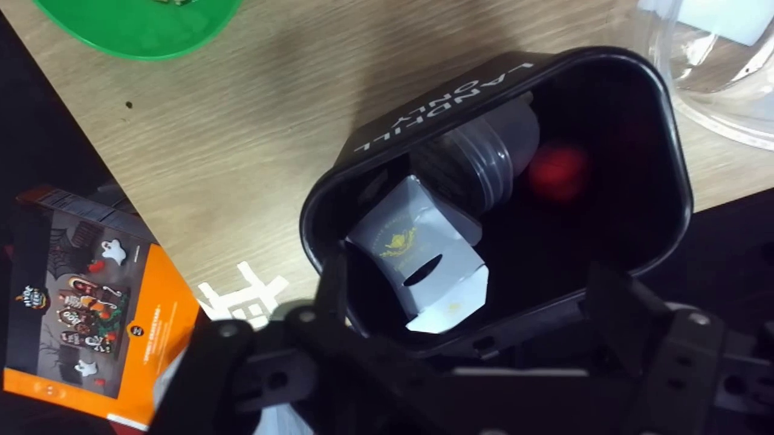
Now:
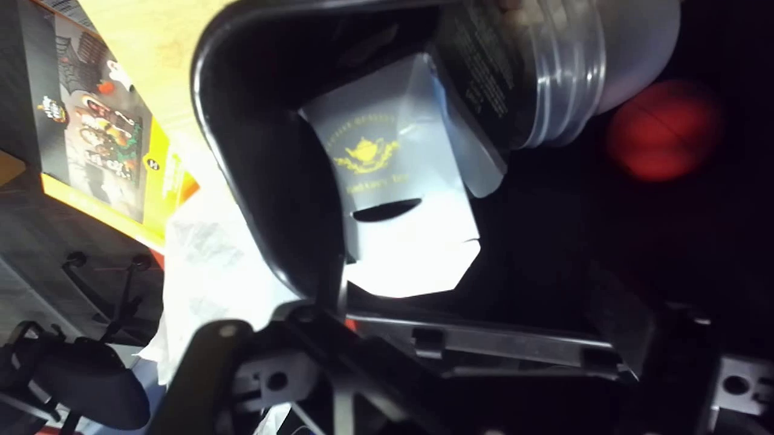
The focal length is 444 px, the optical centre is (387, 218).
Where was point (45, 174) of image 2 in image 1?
[8, 368]
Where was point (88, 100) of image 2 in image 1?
[75, 281]
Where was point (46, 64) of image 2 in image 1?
[35, 256]
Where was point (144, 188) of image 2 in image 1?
[124, 357]
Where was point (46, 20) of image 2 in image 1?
[45, 217]
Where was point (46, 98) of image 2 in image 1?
[27, 287]
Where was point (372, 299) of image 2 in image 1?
[438, 338]
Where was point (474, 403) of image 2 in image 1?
on the gripper
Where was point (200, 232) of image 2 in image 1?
hidden
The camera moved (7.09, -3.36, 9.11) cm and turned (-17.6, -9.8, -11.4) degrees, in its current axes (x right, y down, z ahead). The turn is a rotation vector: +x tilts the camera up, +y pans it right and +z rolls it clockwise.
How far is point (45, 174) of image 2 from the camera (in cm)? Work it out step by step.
Same point in image 1: (8, 368)
Lens distortion: small
Corrected for the turn = (8, 368) rotated by (17.6, 9.8, 11.4) degrees = (125, 159)
Parallax in x = 125 - 45 = 80 px
Pixels from centre = 125 - 387 = -262 px
Depth = (focal length · move right - pixels from centre · move ahead) / parallax = (444 · 7.09 - (-262) · 9.11) / 80 = (3147.96 - (-2386.82)) / 80 = 5534.78 / 80 = 69.2 cm
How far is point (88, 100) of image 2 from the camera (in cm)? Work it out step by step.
Same point in image 1: (75, 281)
Lens distortion: small
Corrected for the turn = (75, 281) rotated by (17.6, 9.8, 11.4) degrees = (179, 93)
Parallax in x = 179 - 88 = 91 px
Pixels from centre = 179 - 387 = -208 px
Depth = (focal length · move right - pixels from centre · move ahead) / parallax = (444 · 7.09 - (-208) · 9.11) / 91 = (3147.96 - (-1894.88)) / 91 = 5042.84 / 91 = 55.4 cm
